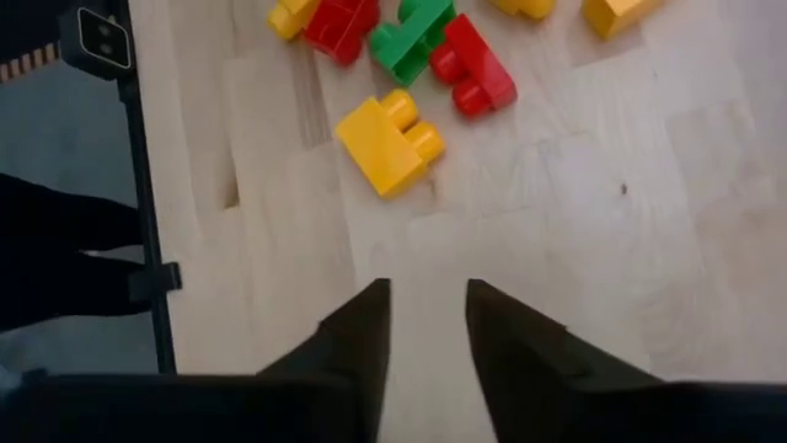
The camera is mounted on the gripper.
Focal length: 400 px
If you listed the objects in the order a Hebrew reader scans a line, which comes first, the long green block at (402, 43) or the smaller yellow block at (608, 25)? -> The smaller yellow block
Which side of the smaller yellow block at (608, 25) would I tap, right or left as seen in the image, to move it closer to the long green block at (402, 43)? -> Right
